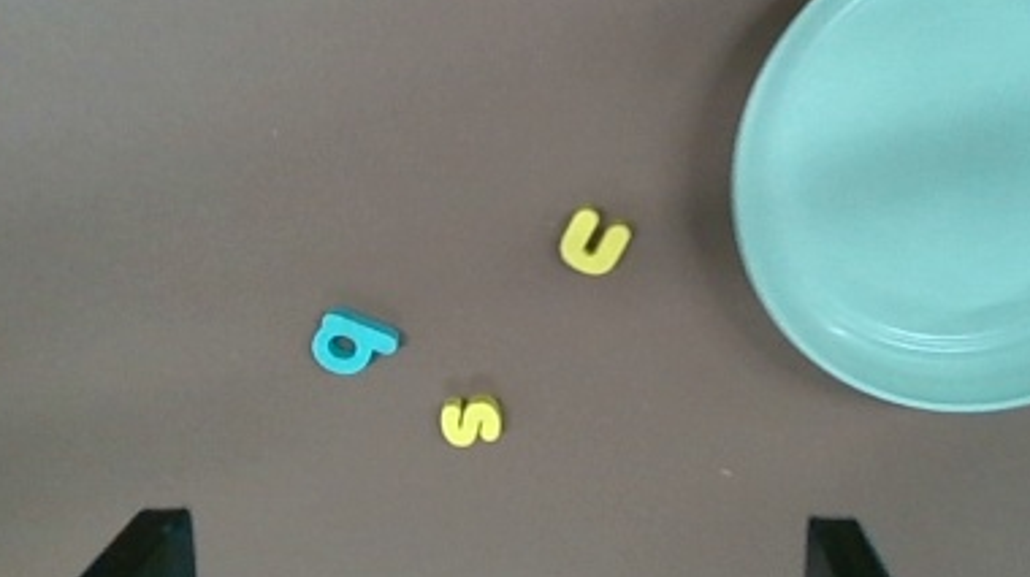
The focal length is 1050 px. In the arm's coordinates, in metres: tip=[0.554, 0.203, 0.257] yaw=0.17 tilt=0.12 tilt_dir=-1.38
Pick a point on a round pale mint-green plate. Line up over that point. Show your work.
Round pale mint-green plate: pixel (996, 153)
Going straight down, the gripper lands at: (541, 154)
Error right in the picture ≈ 0.179 m
Error up in the picture ≈ -0.001 m
Picture right, in the arm's axes = (cos(yaw), sin(yaw)) = (cos(0.17), sin(0.17)) = (0.986, 0.169)
Picture up, in the arm's axes = (-sin(yaw), cos(yaw)) = (-0.169, 0.986)
Move = error right × picture right + error up × picture up = 0.179 × (0.986, 0.169) + (-0.001) × (-0.169, 0.986) = (0.177, 0.029) m
Goal = tip + move = (0.554, 0.203) + (0.177, 0.029) = (0.731, 0.232) m
Length of the move = √(0.177² + 0.029²) = 0.179 m
Lined up before the move (within 0.02 m)? 0.179 ≥ 0.02, so no
